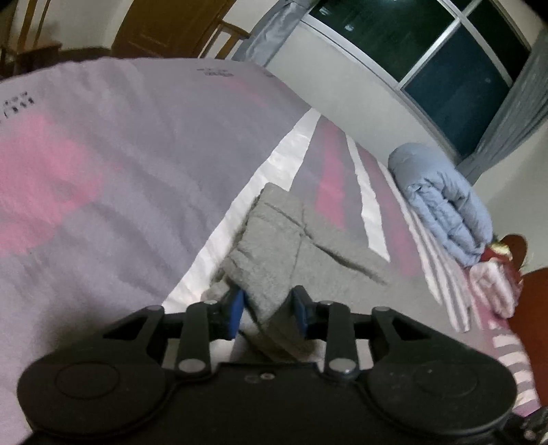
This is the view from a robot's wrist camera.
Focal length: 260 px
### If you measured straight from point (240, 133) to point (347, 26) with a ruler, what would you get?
approx. 157.2 cm

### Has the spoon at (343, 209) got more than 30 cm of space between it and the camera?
spoon not visible

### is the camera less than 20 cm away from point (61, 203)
yes

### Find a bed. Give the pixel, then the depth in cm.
(103, 154), 17.1 cm

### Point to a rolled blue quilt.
(442, 202)

